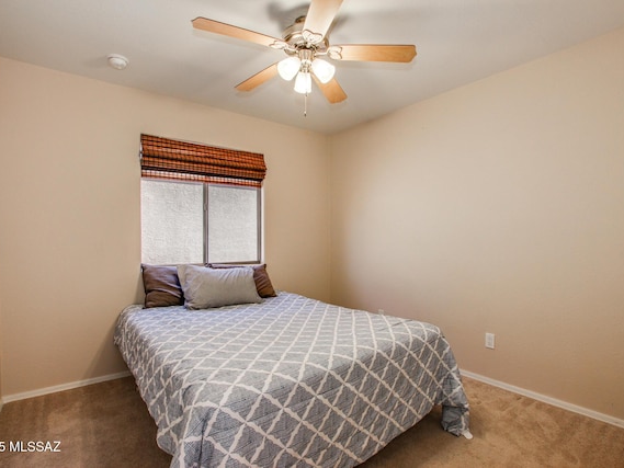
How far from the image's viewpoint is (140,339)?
78.8 inches

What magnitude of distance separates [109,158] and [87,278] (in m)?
0.97

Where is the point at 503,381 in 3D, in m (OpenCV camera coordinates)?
(1.46, 1.12, 2.58)

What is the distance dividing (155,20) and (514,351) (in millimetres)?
3229

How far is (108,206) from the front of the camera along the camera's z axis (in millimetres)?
2763

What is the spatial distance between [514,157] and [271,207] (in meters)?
2.27

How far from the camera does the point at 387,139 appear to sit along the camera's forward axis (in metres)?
3.41

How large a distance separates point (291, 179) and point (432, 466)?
2.90 metres

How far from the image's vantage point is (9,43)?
2.19 metres

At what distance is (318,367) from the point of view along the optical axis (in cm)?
147

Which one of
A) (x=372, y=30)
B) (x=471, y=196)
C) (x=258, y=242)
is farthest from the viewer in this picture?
(x=258, y=242)

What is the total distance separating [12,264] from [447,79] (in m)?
3.48

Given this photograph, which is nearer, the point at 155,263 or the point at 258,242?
the point at 155,263

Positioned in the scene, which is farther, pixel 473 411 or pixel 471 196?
pixel 471 196

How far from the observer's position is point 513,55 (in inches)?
91.6

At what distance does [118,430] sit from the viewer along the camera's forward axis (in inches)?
79.7

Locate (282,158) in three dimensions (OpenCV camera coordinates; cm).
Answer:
(-32, -83, 376)

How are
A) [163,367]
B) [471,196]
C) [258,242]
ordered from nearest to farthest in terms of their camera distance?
[163,367] → [471,196] → [258,242]

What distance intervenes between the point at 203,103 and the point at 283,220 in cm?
140

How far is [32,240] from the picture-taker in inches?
97.2

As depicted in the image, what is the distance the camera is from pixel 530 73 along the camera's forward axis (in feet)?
7.91

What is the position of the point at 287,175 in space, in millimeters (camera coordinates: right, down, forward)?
(-267, -647, 3804)

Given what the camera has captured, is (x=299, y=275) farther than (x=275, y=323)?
Yes
